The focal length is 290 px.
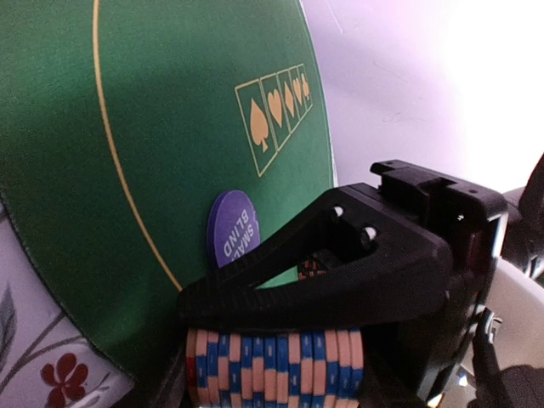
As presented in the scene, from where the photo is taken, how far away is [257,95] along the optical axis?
0.181m

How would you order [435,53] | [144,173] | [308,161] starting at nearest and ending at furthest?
[144,173] → [308,161] → [435,53]

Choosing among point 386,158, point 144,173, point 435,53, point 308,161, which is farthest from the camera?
point 386,158

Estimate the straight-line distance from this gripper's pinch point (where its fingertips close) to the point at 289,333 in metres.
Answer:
0.025

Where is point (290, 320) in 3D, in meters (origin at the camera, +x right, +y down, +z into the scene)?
(0.005, 0.032, 0.072)

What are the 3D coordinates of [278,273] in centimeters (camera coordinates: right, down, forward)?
(0.3, 2.7, 10.4)

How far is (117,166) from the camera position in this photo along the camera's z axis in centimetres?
7.5

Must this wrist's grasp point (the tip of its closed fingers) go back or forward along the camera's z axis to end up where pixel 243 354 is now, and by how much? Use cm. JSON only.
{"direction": "back", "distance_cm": 2.2}

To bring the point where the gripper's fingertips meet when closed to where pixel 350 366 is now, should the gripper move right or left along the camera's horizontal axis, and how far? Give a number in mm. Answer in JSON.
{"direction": "right", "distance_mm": 22}

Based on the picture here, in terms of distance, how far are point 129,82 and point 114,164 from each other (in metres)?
0.028

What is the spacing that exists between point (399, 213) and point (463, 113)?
539 mm

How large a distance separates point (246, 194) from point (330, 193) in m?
0.056

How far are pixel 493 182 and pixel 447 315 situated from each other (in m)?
0.626

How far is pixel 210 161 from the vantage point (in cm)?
12.4

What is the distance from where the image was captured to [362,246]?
0.289 ft

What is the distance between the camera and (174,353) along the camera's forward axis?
0.077m

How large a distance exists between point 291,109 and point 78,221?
0.228 metres

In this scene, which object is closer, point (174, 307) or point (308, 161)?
point (174, 307)

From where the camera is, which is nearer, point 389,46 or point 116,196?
point 116,196

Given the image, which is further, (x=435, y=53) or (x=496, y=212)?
(x=435, y=53)

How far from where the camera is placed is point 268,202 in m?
0.185

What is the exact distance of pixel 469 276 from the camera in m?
0.069

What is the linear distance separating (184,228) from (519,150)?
2.232ft

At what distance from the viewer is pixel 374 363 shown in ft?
0.234

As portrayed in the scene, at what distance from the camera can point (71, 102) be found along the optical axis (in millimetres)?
60

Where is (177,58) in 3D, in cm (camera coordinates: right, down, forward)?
(-3.7, -5.7, 10.3)

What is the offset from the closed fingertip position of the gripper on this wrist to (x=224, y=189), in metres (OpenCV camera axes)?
(-0.021, -0.057, 0.041)
